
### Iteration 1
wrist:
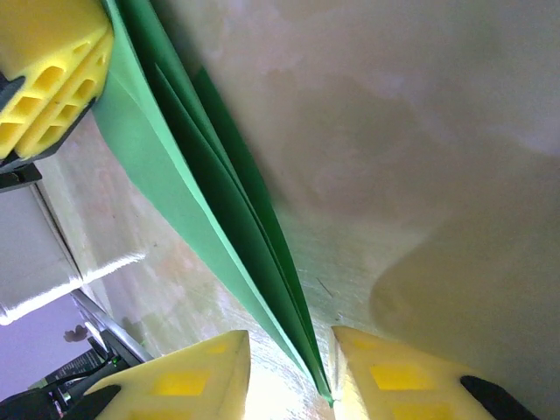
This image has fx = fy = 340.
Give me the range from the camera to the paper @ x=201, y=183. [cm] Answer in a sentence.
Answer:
Relative to the camera, the paper @ x=201, y=183 sits at a depth of 10.3 cm.

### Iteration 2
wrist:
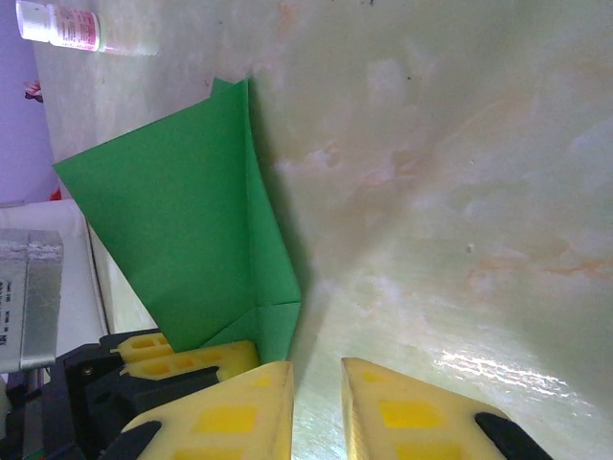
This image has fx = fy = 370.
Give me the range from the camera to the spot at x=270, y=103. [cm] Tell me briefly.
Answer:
The spot at x=270, y=103 sits 15.7 cm from the camera.
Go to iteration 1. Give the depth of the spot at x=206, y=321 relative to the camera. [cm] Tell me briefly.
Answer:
The depth of the spot at x=206, y=321 is 17.2 cm.

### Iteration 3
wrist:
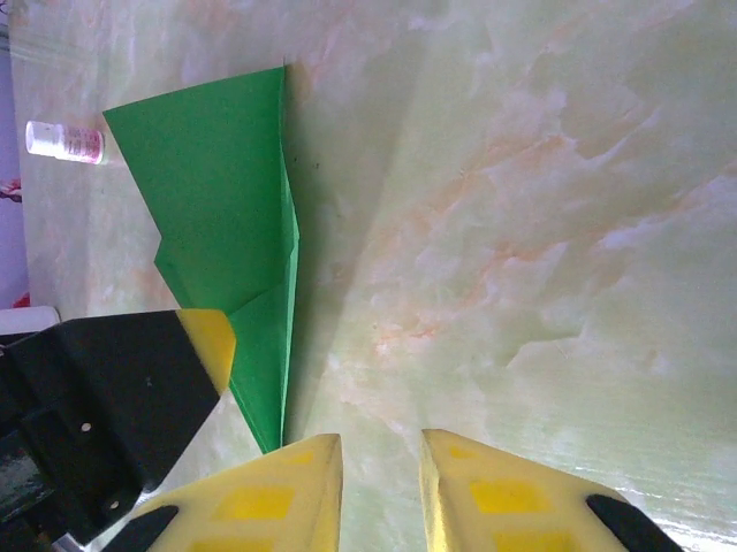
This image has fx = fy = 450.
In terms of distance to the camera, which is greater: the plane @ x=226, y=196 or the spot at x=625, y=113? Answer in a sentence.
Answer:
Checking the plane @ x=226, y=196 against the spot at x=625, y=113, the farther from the camera turns out to be the plane @ x=226, y=196.
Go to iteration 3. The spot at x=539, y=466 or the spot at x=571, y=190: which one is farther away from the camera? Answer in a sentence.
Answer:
Of the spot at x=539, y=466 and the spot at x=571, y=190, the one sitting further away is the spot at x=571, y=190.
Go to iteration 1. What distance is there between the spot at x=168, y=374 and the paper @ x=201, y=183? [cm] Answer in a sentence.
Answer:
A string stretched from the spot at x=168, y=374 to the paper @ x=201, y=183 would measure 5.3 cm.
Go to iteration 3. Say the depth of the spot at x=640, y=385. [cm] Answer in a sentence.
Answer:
The image puts the spot at x=640, y=385 at a depth of 12.5 cm.
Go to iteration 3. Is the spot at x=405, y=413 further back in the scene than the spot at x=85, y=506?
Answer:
yes
